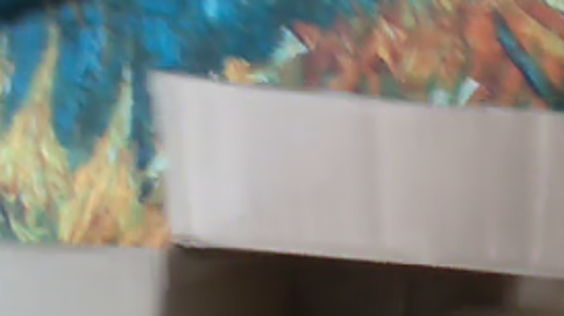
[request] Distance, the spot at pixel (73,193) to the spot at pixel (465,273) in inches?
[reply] about 7.6 in
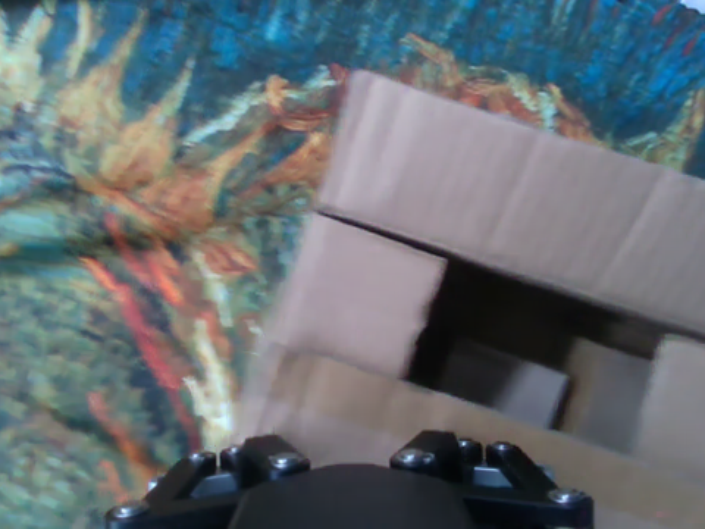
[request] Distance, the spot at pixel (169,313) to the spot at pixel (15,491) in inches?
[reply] about 5.8 in
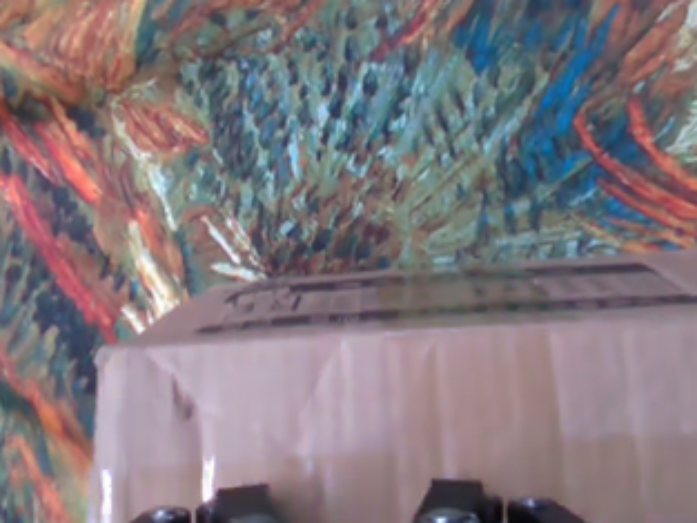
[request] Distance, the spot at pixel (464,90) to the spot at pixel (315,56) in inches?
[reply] about 2.5 in
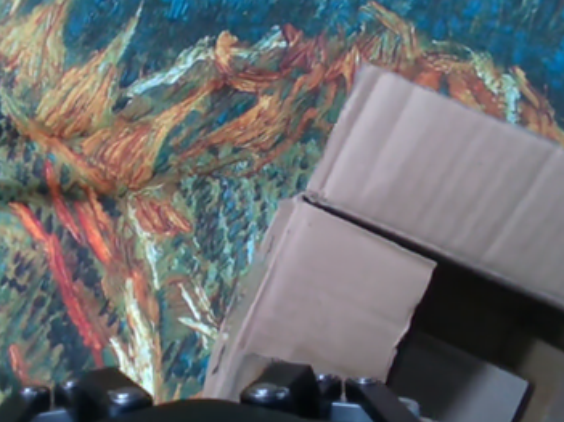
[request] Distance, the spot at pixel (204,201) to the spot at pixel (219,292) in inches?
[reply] about 2.1 in
